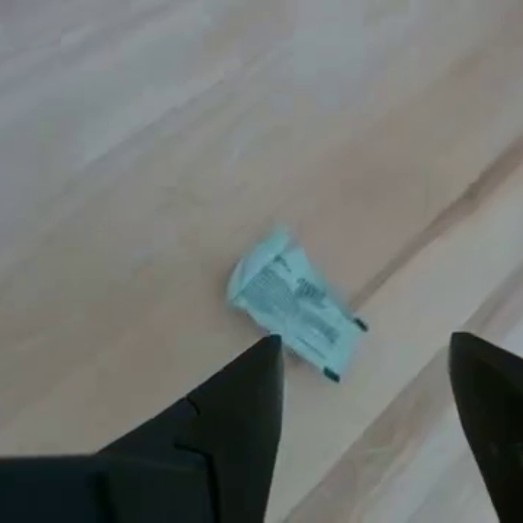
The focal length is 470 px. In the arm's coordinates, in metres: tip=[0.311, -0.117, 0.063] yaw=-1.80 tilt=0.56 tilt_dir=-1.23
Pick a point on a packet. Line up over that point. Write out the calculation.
Packet: at (294, 302)
Spot straight below the gripper: (259, 309)
Error right in the image ≈ 0.014 m
Error up in the image ≈ 0.002 m
Image right, in the arm's axes = (cos(yaw), sin(yaw)) = (cos(-1.80), sin(-1.80)) = (-0.227, -0.974)
Image up, in the arm's axes = (-sin(yaw), cos(yaw)) = (0.974, -0.227)
Move = error right × image right + error up × image up = 0.014 × (-0.227, -0.974) + 0.002 × (0.974, -0.227) = (-0.001, -0.014) m
Goal = tip + move = (0.311, -0.117) + (-0.001, -0.014) = (0.310, -0.131) m
Distance to move = √((-0.001)² + (-0.014)²) = 0.014 m
Lined up before moving (within 0.02 m)? 0.014 < 0.02, so yes
